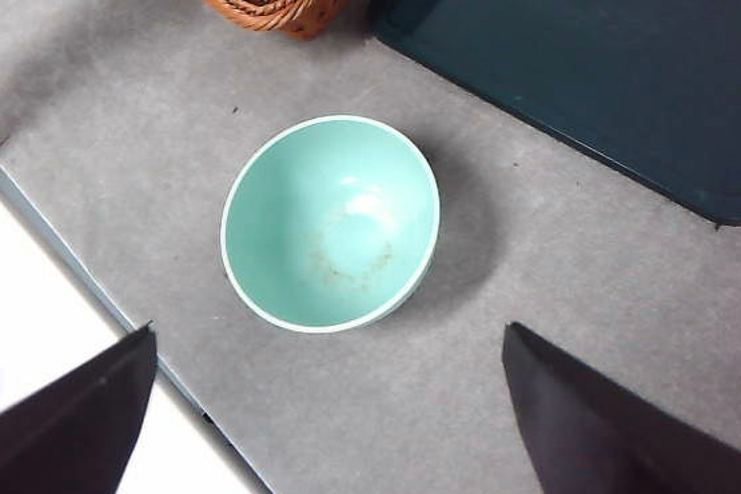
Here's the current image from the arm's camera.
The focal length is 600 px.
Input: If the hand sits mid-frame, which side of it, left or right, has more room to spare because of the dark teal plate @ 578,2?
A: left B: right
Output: A
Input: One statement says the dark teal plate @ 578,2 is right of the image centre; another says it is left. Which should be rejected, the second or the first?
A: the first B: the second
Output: B
